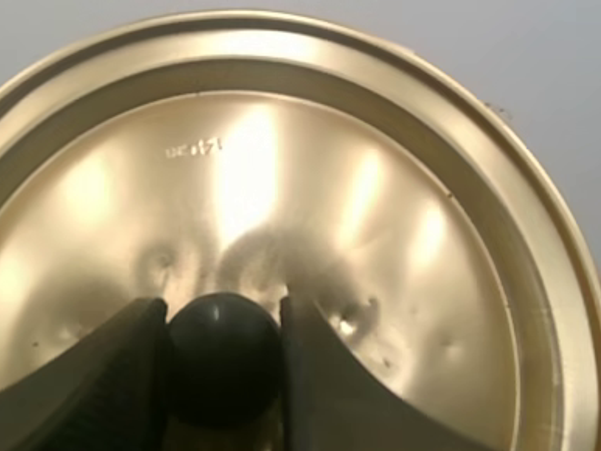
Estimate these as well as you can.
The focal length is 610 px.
Pixel (16, 55) has a depth from the camera of 35 centimetres.
Pixel (598, 66) lies at roughly 36 centimetres from the camera.
The distance of pixel (373, 19) from pixel (58, 8) is about 19 centimetres.
The camera is separated from pixel (513, 64) by 36 centimetres.
In camera coordinates, pixel (373, 19) has a depth of 35 centimetres.
From where the picture was taken, pixel (50, 16) is about 35 centimetres away.
